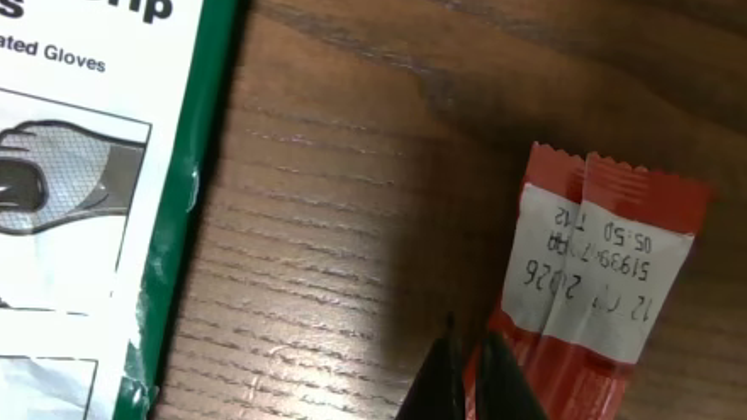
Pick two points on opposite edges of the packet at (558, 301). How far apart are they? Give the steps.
Real size ≈ 2.7 cm
Endpoints: (504, 287), (650, 326)
Apparent size = √((650 - 504)² + (326 - 287)²) = 151 px
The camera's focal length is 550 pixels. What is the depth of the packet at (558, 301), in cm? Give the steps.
Distance = focal length · real size / apparent size = 550 · 2.7 / 151 = 9.8 cm
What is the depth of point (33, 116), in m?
0.10
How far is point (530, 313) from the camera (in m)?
0.10
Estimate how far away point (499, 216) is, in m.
0.11
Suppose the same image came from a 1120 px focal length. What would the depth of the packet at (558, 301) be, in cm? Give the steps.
Distance = focal length · real size / apparent size = 1120 · 2.7 / 151 = 20.0 cm
